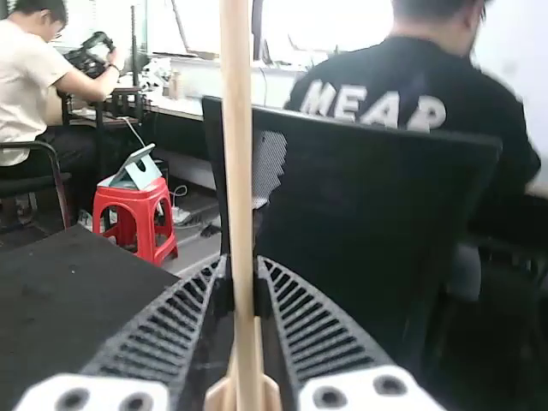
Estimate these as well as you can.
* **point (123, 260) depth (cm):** 55.7
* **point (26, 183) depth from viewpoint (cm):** 139.9
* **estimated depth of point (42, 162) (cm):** 142.0
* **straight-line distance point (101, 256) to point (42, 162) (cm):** 105.7
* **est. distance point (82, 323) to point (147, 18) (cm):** 261.2
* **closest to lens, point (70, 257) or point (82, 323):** point (82, 323)
